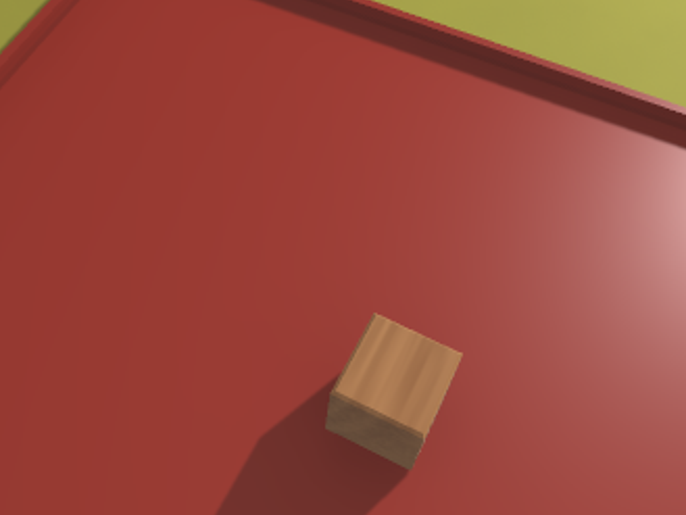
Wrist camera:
Is the distance from the camera to the tray at pixel <201, 313> greater than the distance to the block at pixel <390, 390>? Return JSON.
Answer: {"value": true}
Estimate how far from the lens the point at <553, 219> is. In cm, please. Return JSON.
Answer: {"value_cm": 26.6}
What's the z-distance of the point at <274, 472> from the camera in cm? Return JSON.
Answer: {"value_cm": 22.0}
What's the depth to the point at <245, 351> in cm? Return JSON.
Answer: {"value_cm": 23.7}
which one is more distant the point at <17, 476> or the point at <637, 232>
Return JSON.
Answer: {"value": "point at <637, 232>"}
